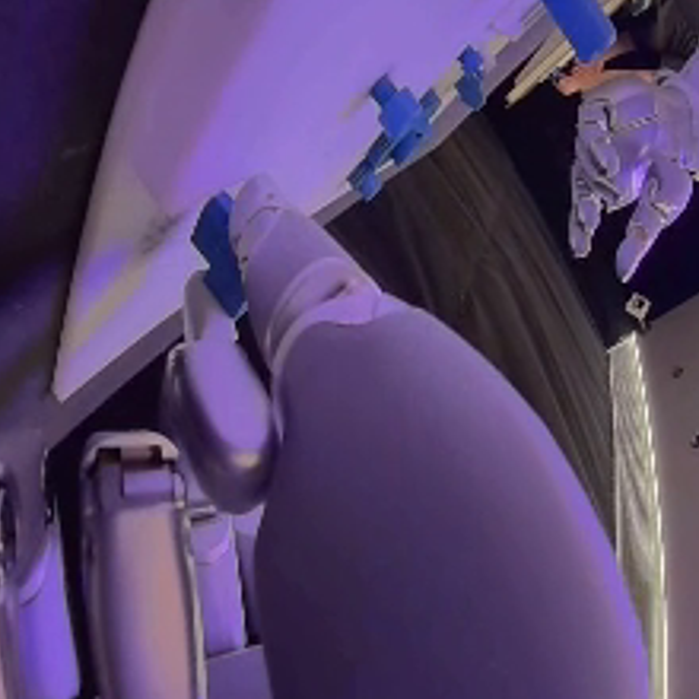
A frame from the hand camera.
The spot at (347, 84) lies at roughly 0.116 m from the camera.
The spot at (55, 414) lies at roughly 0.184 m from the camera.
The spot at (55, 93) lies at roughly 0.060 m from the camera.
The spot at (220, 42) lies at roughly 0.063 m from the camera.
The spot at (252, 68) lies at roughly 0.069 m from the camera.
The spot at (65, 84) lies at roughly 0.060 m from the camera.
